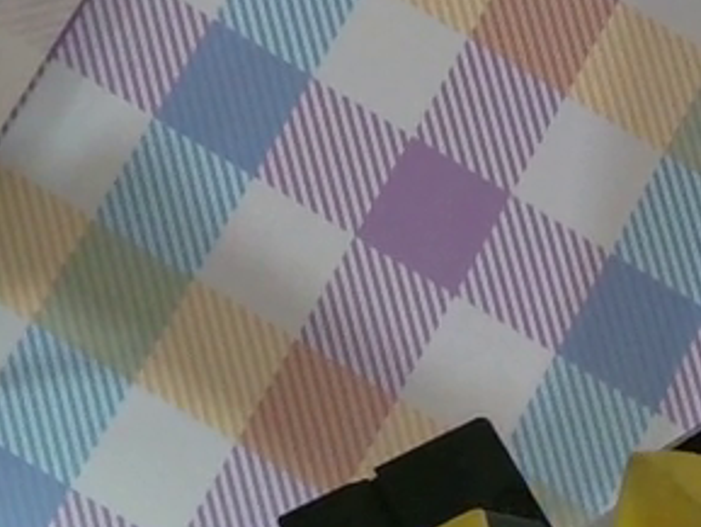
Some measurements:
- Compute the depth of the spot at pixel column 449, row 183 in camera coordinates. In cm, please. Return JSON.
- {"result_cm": 73.2}
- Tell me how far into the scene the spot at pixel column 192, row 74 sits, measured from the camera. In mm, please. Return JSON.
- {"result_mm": 702}
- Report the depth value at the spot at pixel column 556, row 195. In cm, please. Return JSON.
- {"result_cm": 74.3}
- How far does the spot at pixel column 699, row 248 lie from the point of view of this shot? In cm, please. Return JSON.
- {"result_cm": 75.8}
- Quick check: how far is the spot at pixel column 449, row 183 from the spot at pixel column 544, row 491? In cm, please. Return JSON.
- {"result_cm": 24.0}
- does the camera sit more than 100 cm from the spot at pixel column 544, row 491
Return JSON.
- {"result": false}
